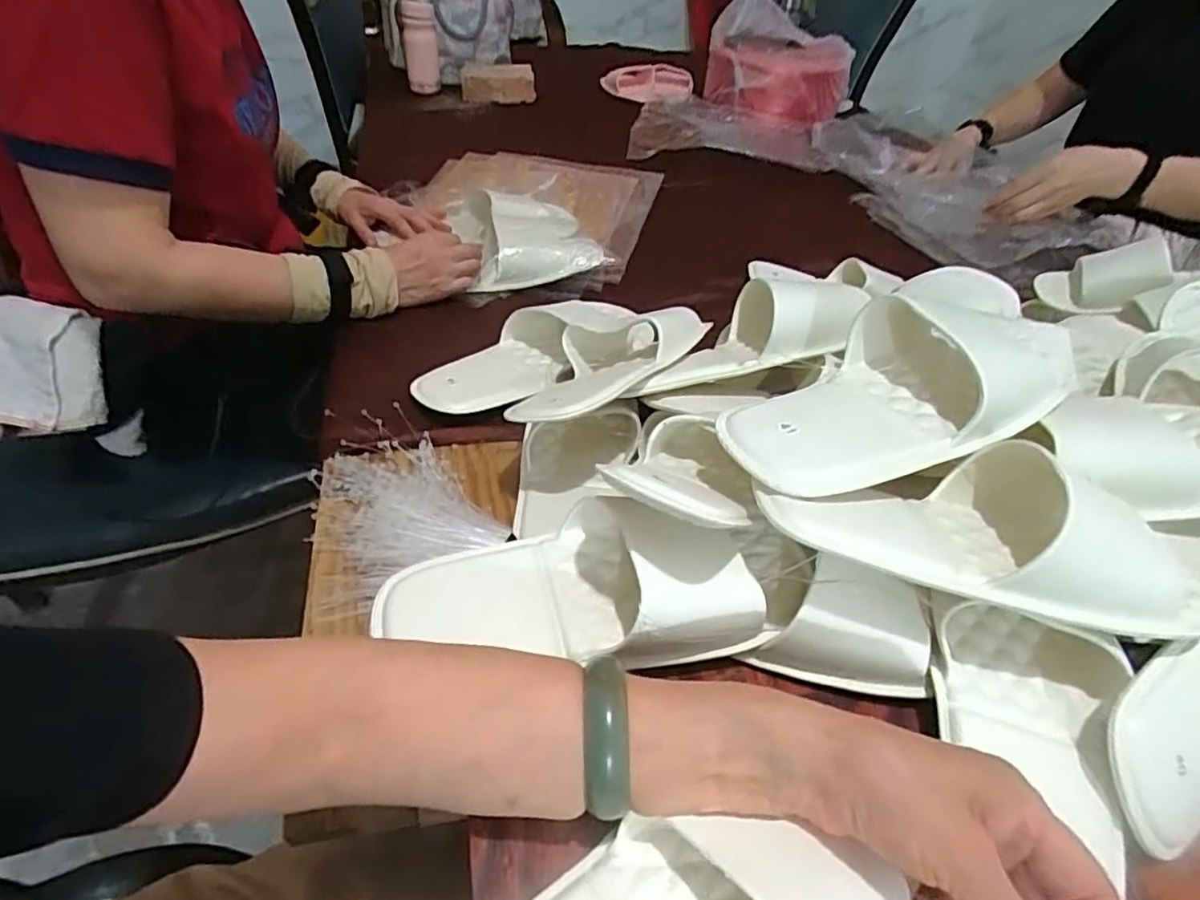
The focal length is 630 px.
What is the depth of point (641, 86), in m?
1.486
